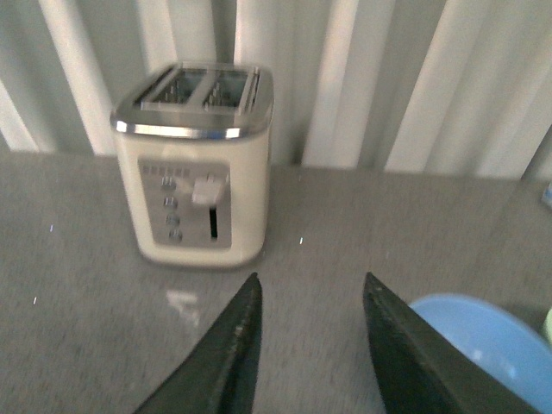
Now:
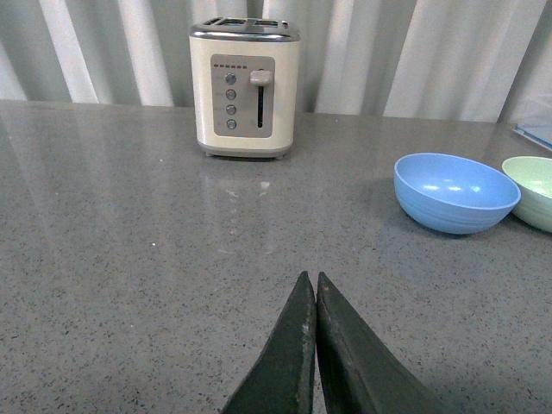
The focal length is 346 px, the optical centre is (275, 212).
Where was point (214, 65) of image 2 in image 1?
[144, 169]
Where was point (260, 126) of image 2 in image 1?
[214, 240]
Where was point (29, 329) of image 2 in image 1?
out of view
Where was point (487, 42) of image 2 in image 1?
[518, 89]
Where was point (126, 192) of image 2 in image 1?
[22, 347]
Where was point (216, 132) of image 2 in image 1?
[156, 243]
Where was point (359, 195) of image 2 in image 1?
[347, 346]
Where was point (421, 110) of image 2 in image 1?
[431, 160]
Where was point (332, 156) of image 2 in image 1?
[316, 255]
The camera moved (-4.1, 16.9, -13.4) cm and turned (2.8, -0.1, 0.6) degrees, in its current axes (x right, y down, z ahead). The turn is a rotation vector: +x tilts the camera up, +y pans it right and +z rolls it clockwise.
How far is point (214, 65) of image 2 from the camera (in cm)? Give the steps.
Same point in image 1: (144, 169)
Lens distortion: small
Corrected for the turn = (144, 169) rotated by (-2.8, 0.1, -0.6) degrees = (145, 187)
Parallax in y = 187 - 65 = 122 px
Pixels from centre = 187 - 212 = -25 px
Depth = (focal length × move down - pixels from centre × move ahead) / parallax = (346 × 16.9 - (-25) × (-13.4)) / 122 = (5847.4 - 335) / 122 = 5512.4 / 122 = 45.2 cm
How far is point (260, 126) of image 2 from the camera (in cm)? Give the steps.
Same point in image 1: (214, 240)
Lens distortion: small
Corrected for the turn = (214, 240) rotated by (-2.8, 0.1, -0.6) degrees = (215, 258)
Parallax in y = 258 - 126 = 132 px
Pixels from centre = 258 - 212 = 46 px
Depth = (focal length × move down - pixels from centre × move ahead) / parallax = (346 × 16.9 - 46 × (-13.4)) / 132 = (5847.4 - (-616.4)) / 132 = 6463.8 / 132 = 49.0 cm
